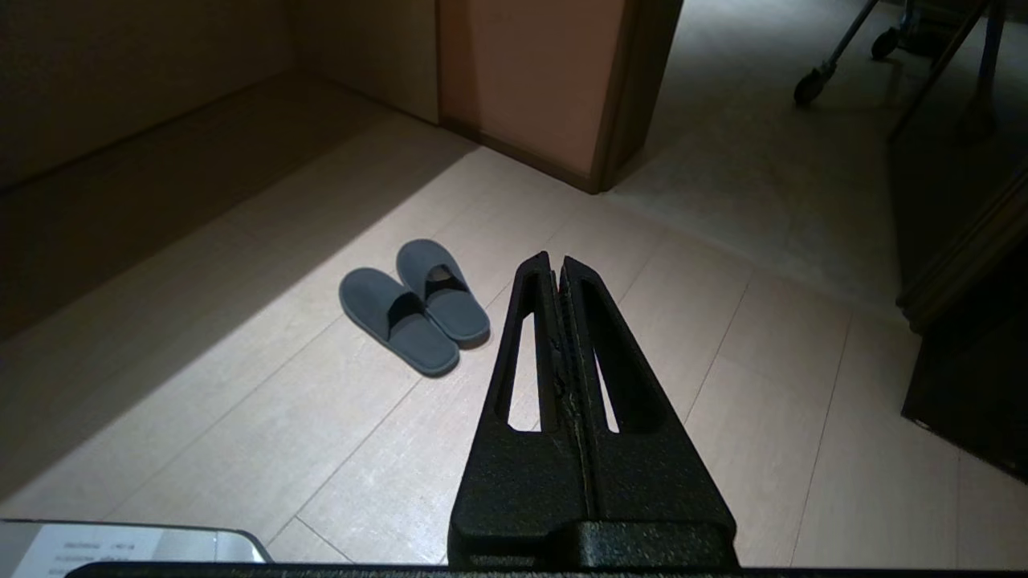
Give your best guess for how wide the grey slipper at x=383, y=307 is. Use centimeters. 10.2 centimetres
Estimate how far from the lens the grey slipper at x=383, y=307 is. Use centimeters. 87.8 centimetres
